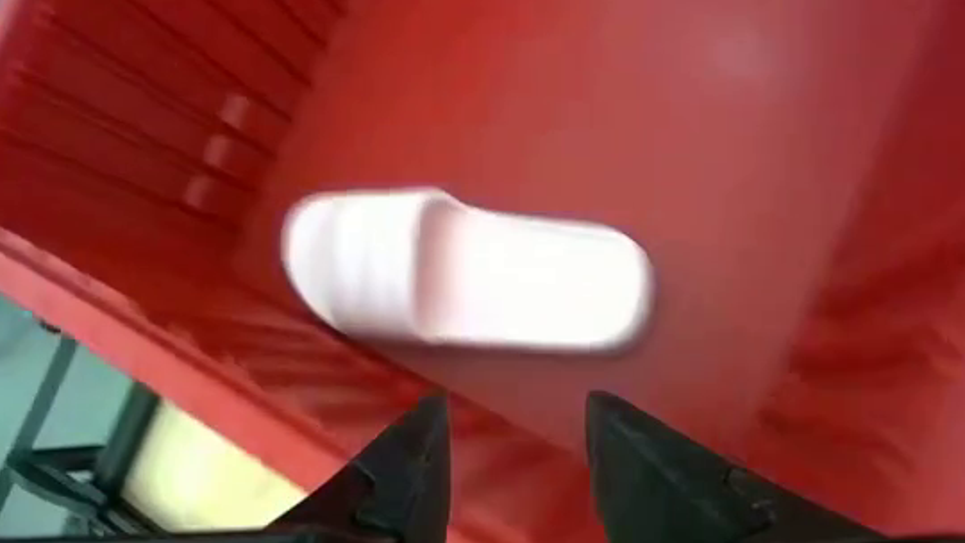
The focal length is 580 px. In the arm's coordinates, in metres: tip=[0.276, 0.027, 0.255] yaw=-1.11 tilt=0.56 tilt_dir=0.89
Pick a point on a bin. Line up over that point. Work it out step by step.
Bin: pixel (780, 124)
Going straight down, the gripper lands at: (592, 404)
Offset right in the image ≈ 0.117 m
Offset up in the image ≈ 0.166 m
Image right, in the arm's axes = (cos(yaw), sin(yaw)) = (cos(-1.11), sin(-1.11)) = (0.445, -0.896)
Image up, in the arm's axes = (-sin(yaw), cos(yaw)) = (0.896, 0.445)
Move = offset right × image right + offset up × image up = 0.117 × (0.445, -0.896) + 0.166 × (0.896, 0.445) = (0.201, -0.031) m
New position = tip + move = (0.276, 0.027) + (0.201, -0.031) = (0.477, -0.004) m
Distance to move = √(0.201² + (-0.031)²) = 0.203 m
Lined up to begin with (within 0.02 m)? 0.203 ≥ 0.02, so no
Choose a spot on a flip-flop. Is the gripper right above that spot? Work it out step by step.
Flip-flop: pixel (415, 267)
Going straight down, the gripper lands at: (592, 404)
Offset right in the image ≈ -0.102 m
Offset up in the image ≈ 0.084 m
Image right, in the arm's axes = (cos(yaw), sin(yaw)) = (cos(-1.11), sin(-1.11)) = (0.445, -0.896)
Image up, in the arm's axes = (-sin(yaw), cos(yaw)) = (0.896, 0.445)
Move = offset right × image right + offset up × image up = -0.102 × (0.445, -0.896) + 0.084 × (0.896, 0.445) = (0.030, 0.129) m
New position = tip + move = (0.276, 0.027) + (0.030, 0.129) = (0.306, 0.156) m
Distance to move = √(0.030² + 0.129²) = 0.132 m
Lined up (within 0.02 m)? 0.132 ≥ 0.02, so no
